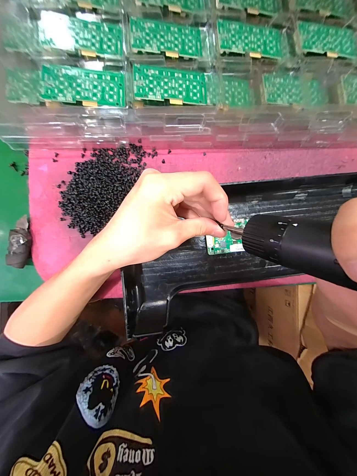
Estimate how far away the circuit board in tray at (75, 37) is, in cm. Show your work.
Edge pixels: (38, 27), (123, 41)
Physical size ≈ 11.1 cm
Size in pixels = sqrt((123 - 38)^2 + (41 - 27)^2) = 86 px
Focal length ≈ 170 px
Depth = focal length * physical size / size in pixels = 170 * 11.1 / 86 = 21.9 cm
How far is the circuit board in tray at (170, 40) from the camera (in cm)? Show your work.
Edge pixels: (130, 33), (202, 43)
Physical size ≈ 9.8 cm
Size in pixels = sqrt((202 - 130)^2 + (43 - 33)^2) = 73 px
Depth = focal length * physical size / size in pixels = 170 * 9.8 / 73 = 22.8 cm
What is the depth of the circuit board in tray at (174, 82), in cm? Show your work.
Edge pixels: (133, 81), (206, 89)
Physical size ≈ 9.7 cm
Size in pixels = sqrt((206 - 133)^2 + (89 - 81)^2) = 73 px
Depth = focal length * physical size / size in pixels = 170 * 9.7 / 73 = 22.6 cm
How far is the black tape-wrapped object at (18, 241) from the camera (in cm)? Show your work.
Edge pixels: (24, 215), (16, 268)
Physical size ≈ 7.5 cm
Size in pixels = sqrt((24 - 16)^2 + (268 - 215)^2) = 54 px
Depth = focal length * physical size / size in pixels = 170 * 7.5 / 54 = 23.6 cm
